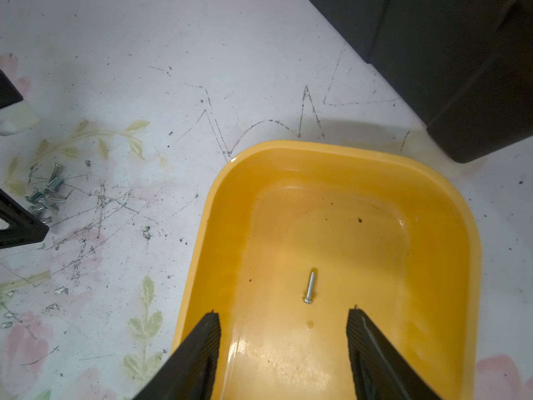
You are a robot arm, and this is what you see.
(1) Estimate how far the screw seen at (x=307, y=299) sits to the left or right of the gripper tips. Use a full sentence.
Solution: Seen from the wrist camera, the screw seen at (x=307, y=299) is offset from the fingertips by 21 millimeters to the right.
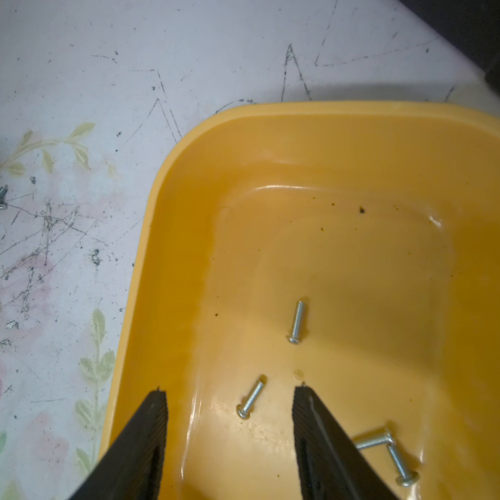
(2) Estimate how far the screw seen at (x=243, y=408) sits to the left or right of the gripper tips. Use a full sentence.
Solution: Seen from the wrist camera, the screw seen at (x=243, y=408) is offset from the fingertips by 10 millimeters to the right.
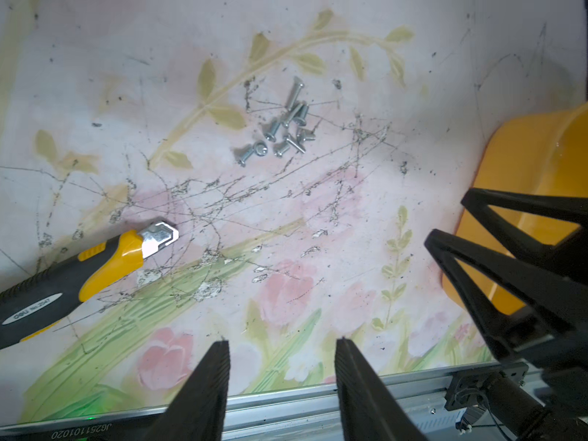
(3) Estimate how far the yellow-black utility knife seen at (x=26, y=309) sits to the left or right of the gripper tips. Use a full sentence.
Solution: Seen from the wrist camera, the yellow-black utility knife is offset from the fingertips by 176 millimeters to the left.
